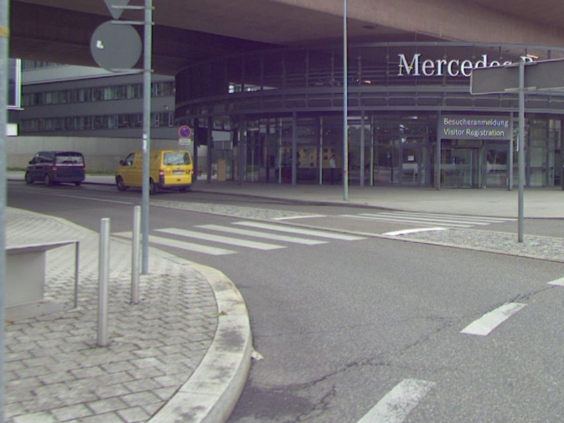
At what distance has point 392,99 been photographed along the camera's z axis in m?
33.3

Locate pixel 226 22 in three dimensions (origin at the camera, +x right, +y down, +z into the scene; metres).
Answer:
(-2.67, -8.62, 31.44)

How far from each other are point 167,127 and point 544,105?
51772 mm

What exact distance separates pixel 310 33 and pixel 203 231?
2219 cm

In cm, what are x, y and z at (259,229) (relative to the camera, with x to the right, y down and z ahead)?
(-47, 36, 1419)

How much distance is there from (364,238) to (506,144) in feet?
91.2

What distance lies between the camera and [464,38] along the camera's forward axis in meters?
35.8

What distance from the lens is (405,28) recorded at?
32.9m

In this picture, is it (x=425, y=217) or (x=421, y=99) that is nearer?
(x=425, y=217)

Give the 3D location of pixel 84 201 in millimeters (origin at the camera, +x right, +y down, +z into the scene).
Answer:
(-6245, -306, 21305)

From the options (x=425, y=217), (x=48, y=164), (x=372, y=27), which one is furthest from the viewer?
(x=48, y=164)

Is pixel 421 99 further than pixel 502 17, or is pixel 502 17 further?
pixel 502 17

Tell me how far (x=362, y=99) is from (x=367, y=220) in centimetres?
1977

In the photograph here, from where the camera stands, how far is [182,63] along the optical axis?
44.4m

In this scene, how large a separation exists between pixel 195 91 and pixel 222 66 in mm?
3239

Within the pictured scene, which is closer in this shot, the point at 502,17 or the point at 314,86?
the point at 314,86

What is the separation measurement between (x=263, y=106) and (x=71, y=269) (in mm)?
28680

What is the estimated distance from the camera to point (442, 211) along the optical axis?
20416 millimetres

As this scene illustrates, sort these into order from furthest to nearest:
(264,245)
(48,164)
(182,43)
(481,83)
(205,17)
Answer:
(182,43), (48,164), (205,17), (481,83), (264,245)

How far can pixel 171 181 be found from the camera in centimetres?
2997

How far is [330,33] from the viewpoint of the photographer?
33956 millimetres

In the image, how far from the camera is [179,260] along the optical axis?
31.9ft

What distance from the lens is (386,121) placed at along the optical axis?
1467 inches
